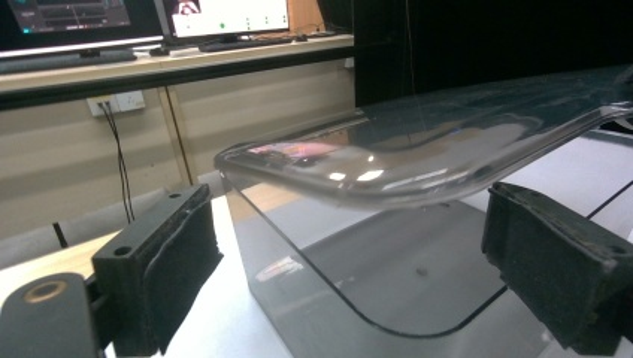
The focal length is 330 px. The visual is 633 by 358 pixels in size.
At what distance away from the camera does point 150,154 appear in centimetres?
127.7

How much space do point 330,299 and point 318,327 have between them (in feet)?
0.098

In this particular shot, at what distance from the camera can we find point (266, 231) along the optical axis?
153 mm

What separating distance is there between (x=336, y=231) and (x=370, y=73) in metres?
1.166

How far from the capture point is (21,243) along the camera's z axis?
147.0cm

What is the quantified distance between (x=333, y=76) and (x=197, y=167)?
808 mm

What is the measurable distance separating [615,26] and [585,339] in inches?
46.63

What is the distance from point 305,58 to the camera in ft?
3.708

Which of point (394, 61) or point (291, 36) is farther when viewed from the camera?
point (291, 36)

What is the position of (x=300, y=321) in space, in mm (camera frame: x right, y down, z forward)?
(-8, 68, 156)

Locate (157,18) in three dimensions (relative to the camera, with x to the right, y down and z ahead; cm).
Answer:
(-70.3, -71.0, 141.6)

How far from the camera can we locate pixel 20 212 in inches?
43.41

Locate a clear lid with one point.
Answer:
[418, 160]

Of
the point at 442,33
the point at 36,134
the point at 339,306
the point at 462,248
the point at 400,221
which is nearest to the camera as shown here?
the point at 339,306

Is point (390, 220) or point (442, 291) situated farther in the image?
point (390, 220)

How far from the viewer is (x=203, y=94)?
1.340m

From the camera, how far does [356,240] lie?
0.286m

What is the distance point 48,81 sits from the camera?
3.151 feet
